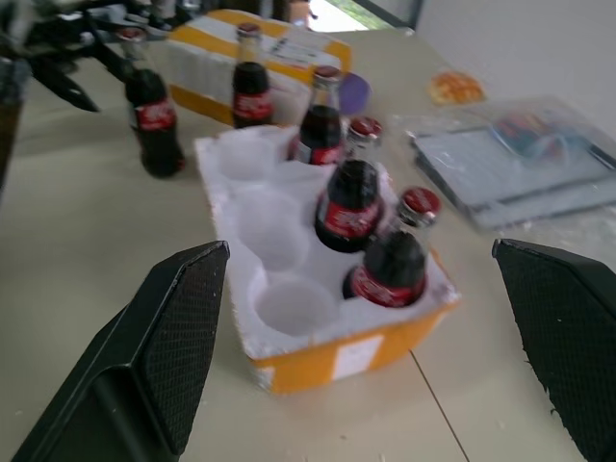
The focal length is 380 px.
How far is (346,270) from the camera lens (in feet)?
1.106

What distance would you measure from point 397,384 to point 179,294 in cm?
31.1

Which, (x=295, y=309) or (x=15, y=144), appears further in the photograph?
(x=15, y=144)

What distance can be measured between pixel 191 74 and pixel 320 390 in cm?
45.1

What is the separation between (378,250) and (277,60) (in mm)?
385

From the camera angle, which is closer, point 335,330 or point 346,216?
point 335,330

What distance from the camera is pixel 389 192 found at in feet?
1.175

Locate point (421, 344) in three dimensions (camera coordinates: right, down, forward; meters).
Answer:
(0.112, 0.109, 0.363)

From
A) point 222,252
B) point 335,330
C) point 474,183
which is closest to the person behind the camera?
point 222,252

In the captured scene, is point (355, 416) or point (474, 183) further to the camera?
point (474, 183)

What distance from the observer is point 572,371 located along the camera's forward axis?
0.072 m

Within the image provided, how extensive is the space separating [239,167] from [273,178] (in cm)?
5.0

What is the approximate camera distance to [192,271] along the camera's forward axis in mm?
79

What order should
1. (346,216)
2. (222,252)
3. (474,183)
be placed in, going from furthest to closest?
1. (474,183)
2. (346,216)
3. (222,252)

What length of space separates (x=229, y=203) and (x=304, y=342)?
0.151 metres

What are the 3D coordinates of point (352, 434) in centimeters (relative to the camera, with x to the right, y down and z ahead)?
(4.0, 16.6, 30.7)

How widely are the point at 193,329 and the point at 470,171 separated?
518mm

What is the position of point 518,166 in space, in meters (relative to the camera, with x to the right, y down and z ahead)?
(0.298, -0.090, 0.526)

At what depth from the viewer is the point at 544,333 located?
0.264 feet

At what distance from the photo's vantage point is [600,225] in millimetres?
449

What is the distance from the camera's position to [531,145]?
1.817 feet

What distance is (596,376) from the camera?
66 millimetres

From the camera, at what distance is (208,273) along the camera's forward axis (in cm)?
8.8
